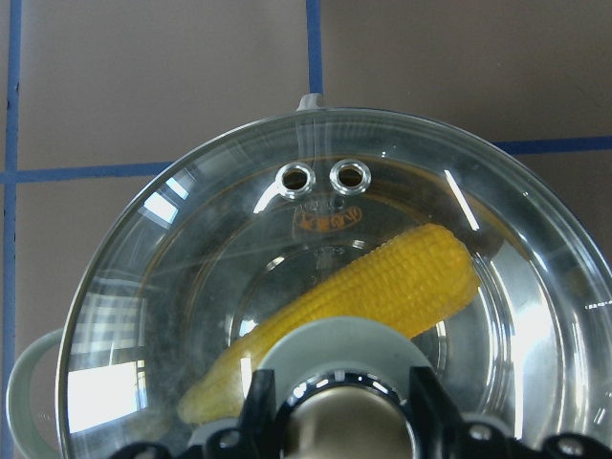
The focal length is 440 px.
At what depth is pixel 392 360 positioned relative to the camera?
15.0cm

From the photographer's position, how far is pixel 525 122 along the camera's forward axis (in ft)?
1.05

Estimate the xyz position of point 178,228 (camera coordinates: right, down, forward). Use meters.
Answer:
(-0.066, 0.001, 0.218)

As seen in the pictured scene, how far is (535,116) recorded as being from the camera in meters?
0.32

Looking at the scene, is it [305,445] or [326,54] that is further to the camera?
[326,54]

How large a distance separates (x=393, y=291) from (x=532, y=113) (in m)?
0.19

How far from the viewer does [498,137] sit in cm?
32.0

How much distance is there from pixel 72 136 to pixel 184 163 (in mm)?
187

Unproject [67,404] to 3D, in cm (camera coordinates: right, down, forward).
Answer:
(-10.3, 7.5, 18.5)

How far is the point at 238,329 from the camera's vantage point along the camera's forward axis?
259 millimetres

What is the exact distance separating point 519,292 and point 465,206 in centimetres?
4.7

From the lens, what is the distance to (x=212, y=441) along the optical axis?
109 millimetres

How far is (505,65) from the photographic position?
323mm

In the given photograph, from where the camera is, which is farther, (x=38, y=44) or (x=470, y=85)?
(x=38, y=44)

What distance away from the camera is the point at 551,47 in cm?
32.2

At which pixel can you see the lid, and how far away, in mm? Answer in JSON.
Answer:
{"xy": [192, 249], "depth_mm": 229}

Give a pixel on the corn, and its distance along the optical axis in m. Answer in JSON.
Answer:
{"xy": [382, 281], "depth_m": 0.228}

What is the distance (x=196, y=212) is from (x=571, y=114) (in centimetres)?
27.3

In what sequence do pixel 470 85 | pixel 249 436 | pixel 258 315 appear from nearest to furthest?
pixel 249 436 < pixel 258 315 < pixel 470 85
